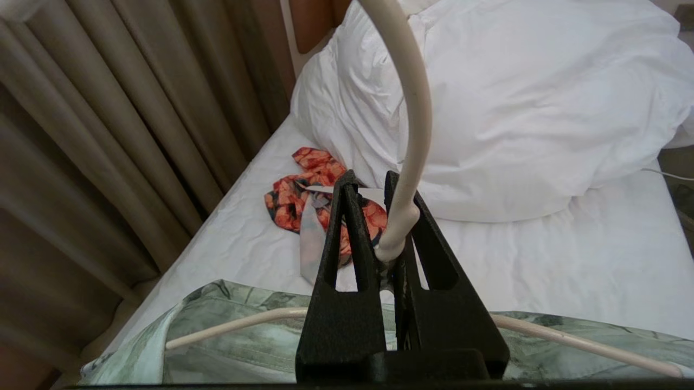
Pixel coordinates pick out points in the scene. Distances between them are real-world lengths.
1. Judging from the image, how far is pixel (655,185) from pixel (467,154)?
Best guess: 542 mm.
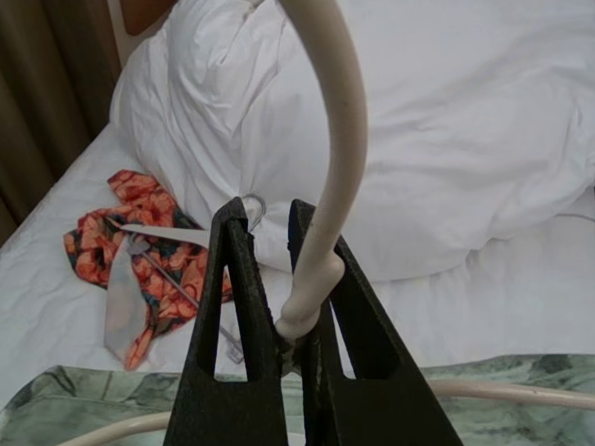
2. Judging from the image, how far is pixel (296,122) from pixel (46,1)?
Best guess: 1439 mm.
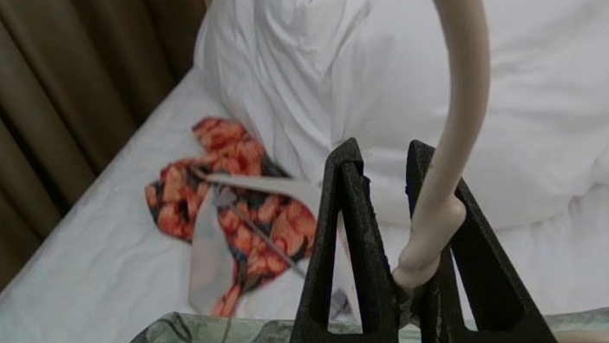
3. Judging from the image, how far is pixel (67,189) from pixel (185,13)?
Best guess: 792 mm.
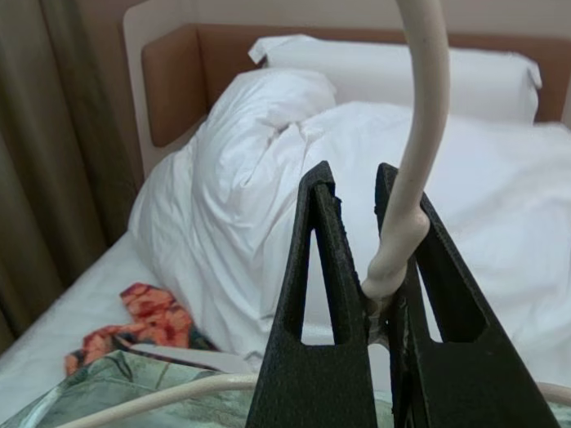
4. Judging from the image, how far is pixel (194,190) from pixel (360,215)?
Best guess: 374 mm.
